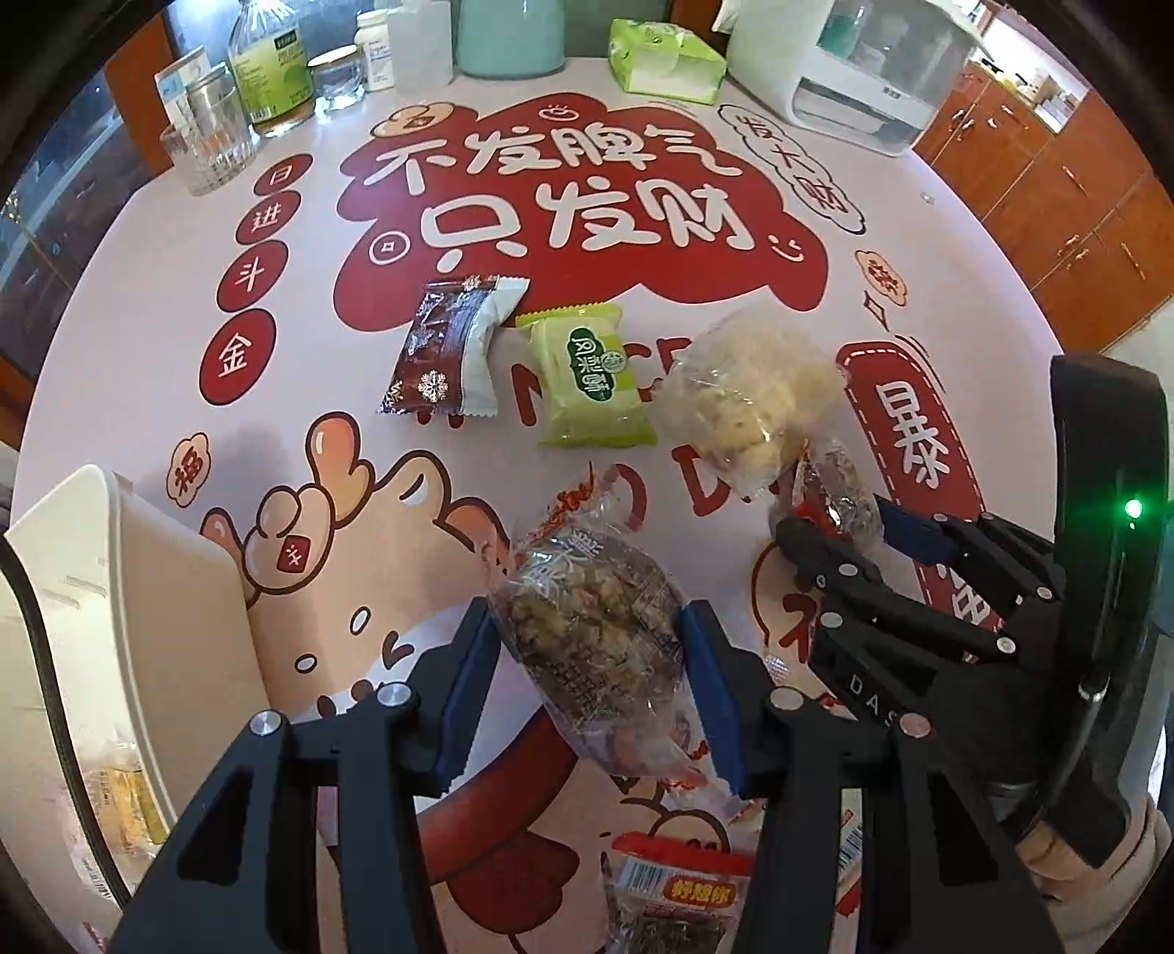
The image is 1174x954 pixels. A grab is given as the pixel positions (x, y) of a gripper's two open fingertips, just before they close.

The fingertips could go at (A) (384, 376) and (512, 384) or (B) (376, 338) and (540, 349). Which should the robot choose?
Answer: A

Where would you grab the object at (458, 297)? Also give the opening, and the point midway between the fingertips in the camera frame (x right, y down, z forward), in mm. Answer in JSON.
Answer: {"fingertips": [[451, 432], [493, 274]], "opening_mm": 90, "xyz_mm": [-50, -70, 191]}

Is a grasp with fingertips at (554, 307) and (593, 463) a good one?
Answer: Yes

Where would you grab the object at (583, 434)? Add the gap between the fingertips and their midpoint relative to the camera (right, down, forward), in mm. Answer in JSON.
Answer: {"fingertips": [[563, 302], [603, 467]], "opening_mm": 87, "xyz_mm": [-1, -54, 193]}

